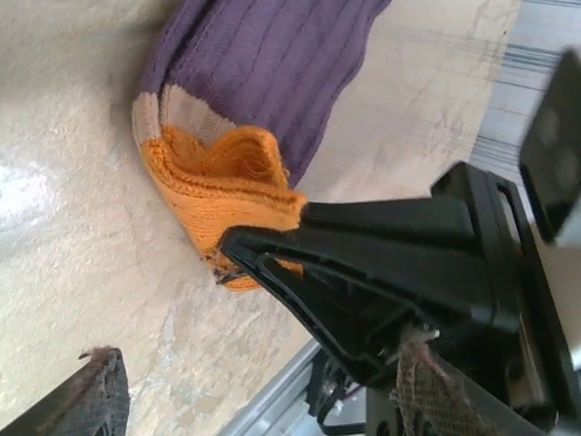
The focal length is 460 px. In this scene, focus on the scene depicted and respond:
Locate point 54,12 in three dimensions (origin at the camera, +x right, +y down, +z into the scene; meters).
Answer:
(-0.049, -0.043, 0.091)

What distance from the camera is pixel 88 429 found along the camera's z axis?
7.5 cm

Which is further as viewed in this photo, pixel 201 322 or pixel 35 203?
pixel 201 322

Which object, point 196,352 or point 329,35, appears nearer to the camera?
point 329,35

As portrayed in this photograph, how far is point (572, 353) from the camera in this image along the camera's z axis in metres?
0.13

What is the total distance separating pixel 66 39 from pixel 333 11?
10.5cm

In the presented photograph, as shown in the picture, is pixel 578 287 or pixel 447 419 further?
pixel 578 287

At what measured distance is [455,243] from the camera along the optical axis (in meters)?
0.15

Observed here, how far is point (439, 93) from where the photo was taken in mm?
362

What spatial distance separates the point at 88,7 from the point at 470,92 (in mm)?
419

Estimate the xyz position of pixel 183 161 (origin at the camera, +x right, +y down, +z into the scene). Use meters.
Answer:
(-0.030, -0.016, 0.125)

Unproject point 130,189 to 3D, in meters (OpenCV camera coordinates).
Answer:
(-0.046, -0.008, 0.128)

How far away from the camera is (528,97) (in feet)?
1.89

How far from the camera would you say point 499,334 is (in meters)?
0.14

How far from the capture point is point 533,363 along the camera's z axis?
0.430 ft

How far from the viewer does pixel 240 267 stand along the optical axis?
162mm

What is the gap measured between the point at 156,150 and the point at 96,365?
0.181 feet

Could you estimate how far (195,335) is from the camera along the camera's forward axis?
0.19 m

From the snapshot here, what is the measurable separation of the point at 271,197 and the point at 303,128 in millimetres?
56

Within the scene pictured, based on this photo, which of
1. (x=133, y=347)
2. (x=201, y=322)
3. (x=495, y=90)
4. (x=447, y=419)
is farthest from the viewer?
(x=495, y=90)

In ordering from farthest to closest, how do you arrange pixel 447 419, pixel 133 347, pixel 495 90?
pixel 495 90
pixel 133 347
pixel 447 419

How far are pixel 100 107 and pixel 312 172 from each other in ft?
0.42

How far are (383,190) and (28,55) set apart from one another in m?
0.27
